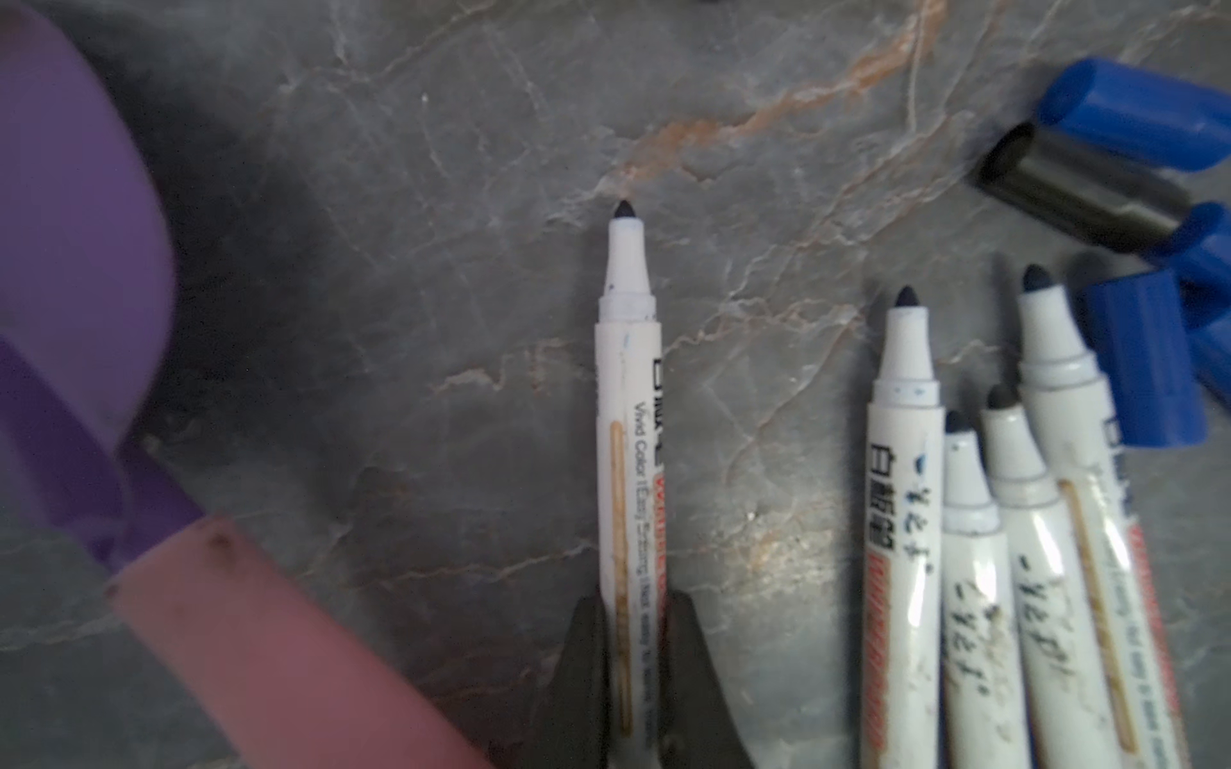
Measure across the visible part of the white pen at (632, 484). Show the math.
True size ~ 1.3 cm
Endpoints: (598, 485), (663, 484)
Apparent size = sqrt((663 - 598)**2 + (485 - 484)**2) = 65 px
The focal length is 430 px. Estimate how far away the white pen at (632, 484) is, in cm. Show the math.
Depth = focal length * true size / apparent size = 430 * 1.3 / 65 = 8.6 cm
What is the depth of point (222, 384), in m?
0.094
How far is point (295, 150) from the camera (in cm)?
9.2
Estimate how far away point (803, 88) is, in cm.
9.5
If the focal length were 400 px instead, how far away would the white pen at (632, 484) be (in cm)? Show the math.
Depth = focal length * true size / apparent size = 400 * 1.3 / 65 = 8.0 cm
